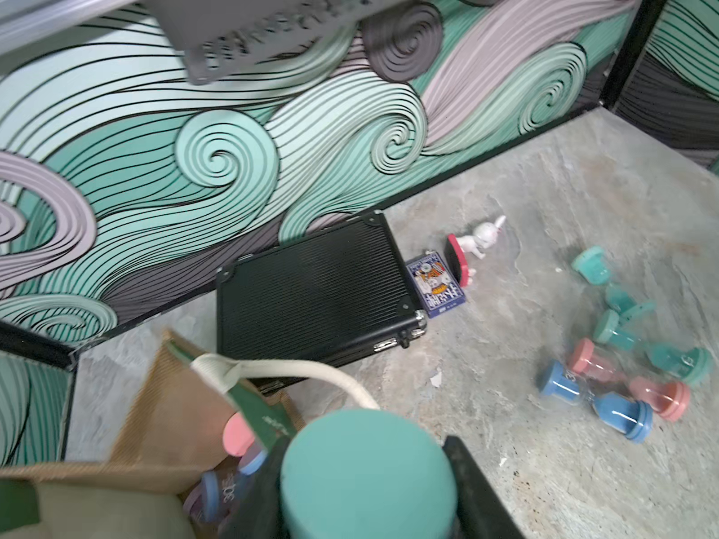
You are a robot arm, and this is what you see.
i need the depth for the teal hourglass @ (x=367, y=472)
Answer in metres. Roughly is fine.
0.07
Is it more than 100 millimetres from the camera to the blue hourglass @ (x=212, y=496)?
Yes
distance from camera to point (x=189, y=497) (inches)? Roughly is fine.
14
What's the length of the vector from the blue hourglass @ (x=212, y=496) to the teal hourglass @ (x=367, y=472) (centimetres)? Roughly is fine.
33
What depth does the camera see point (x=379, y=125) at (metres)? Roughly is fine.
0.52
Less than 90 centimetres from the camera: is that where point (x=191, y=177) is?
Yes
